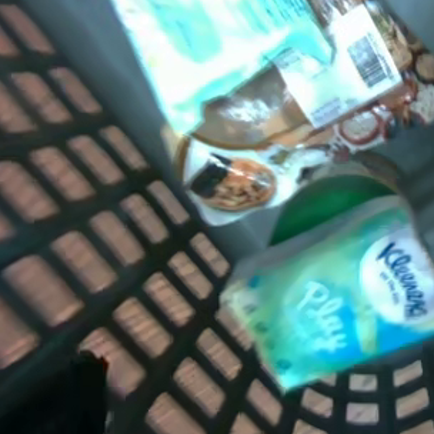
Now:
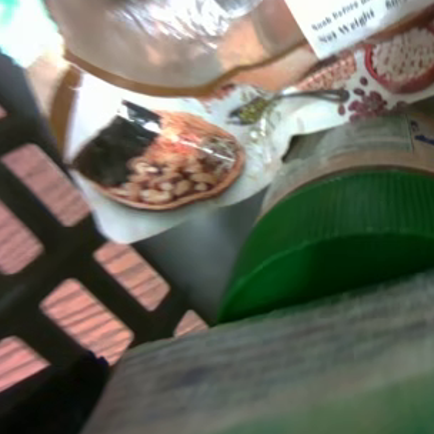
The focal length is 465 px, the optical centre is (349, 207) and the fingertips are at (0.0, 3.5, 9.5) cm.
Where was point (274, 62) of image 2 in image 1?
[292, 131]
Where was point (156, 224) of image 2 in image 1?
[230, 217]
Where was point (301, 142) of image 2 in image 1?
[307, 173]
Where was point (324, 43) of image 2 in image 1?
[317, 121]
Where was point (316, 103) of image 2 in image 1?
[313, 151]
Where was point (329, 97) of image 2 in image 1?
[320, 148]
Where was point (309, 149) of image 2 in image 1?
[311, 176]
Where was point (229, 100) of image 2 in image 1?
[269, 151]
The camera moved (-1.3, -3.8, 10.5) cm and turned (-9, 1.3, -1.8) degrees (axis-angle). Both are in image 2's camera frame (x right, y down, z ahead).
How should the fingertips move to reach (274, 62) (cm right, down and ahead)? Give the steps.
Same point in image 1: (292, 131)
Lens distortion: small
Without the rotation = (292, 131) rotated by (9, -1.3, 1.8) degrees = (282, 51)
Disparity in y = 51 - 62 = -11 px
Pixels from centre = 51 - 207 = -156 px
Depth = (focal length * move down - pixels from centre * move ahead) / disparity = (465 * (-3.8) - (-156) * 10.5) / (-11) = (-1767 - (-1638)) / (-11) = -129 / (-11) = 11.7 cm
Right of the camera = (x - centre x) * depth / focal length = (274 - 349) * 11.7 / 465 = -1.9 cm
Down from the camera = (y - centre y) * depth / focal length = (62 - 207) * 11.7 / 465 = -3.6 cm
From the fingertips = (right, down, depth) - fingertips = (-1.9, -3.6, 11.7) - (0.0, 3.5, 9.5) = (-1.9, -7.1, 2.2) cm
Between the fingers? no
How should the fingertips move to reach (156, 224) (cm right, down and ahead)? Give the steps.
Same point in image 1: (230, 217)
Lens distortion: small
Without the rotation = (230, 217) rotated by (9, -1.3, 1.8) degrees = (218, 139)
Disparity in y = 139 - 224 = -85 px
Pixels from centre = 139 - 207 = -68 px
Depth = (focal length * move down - pixels from centre * move ahead) / disparity = (465 * (-3.8) - (-68) * 10.5) / (-85) = (-1767 - (-714)) / (-85) = -1053 / (-85) = 12.4 cm
Right of the camera = (x - centre x) * depth / focal length = (156 - 349) * 12.4 / 465 = -5.1 cm
Down from the camera = (y - centre y) * depth / focal length = (224 - 207) * 12.4 / 465 = 0.5 cm
From the fingertips = (right, down, depth) - fingertips = (-5.1, 0.5, 12.4) - (0.0, 3.5, 9.5) = (-5.1, -3.0, 2.9) cm
Between the fingers? no
